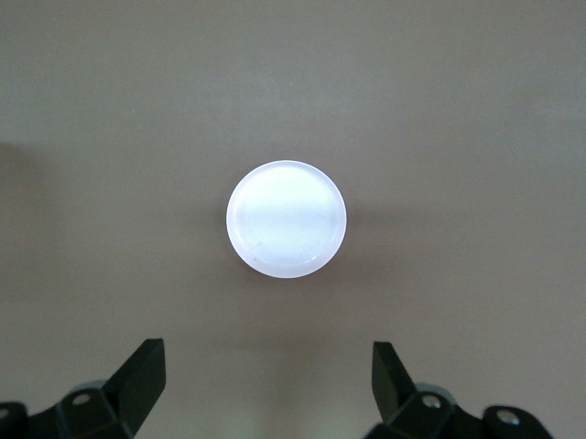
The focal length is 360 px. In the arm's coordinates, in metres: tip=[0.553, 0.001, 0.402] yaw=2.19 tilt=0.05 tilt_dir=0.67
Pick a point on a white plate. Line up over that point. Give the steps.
White plate: at (286, 215)
Where the gripper would land: (285, 218)
Offset right in the picture ≈ 0.002 m
Offset up in the picture ≈ 0.004 m
Picture right, in the arm's axes = (cos(yaw), sin(yaw)) = (cos(2.19), sin(2.19)) = (-0.580, 0.814)
Picture up, in the arm's axes = (-sin(yaw), cos(yaw)) = (-0.814, -0.580)
Move = offset right × picture right + offset up × picture up = 0.002 × (-0.580, 0.814) + 0.004 × (-0.814, -0.580) = (-0.004, -0.001) m
Target = tip + move = (0.553, 0.001) + (-0.004, -0.001) = (0.549, 0.000) m
Distance to move = √((-0.004)² + (-0.001)²) = 0.004 m
Lined up before moving (within 0.02 m)? 0.004 < 0.02, so yes
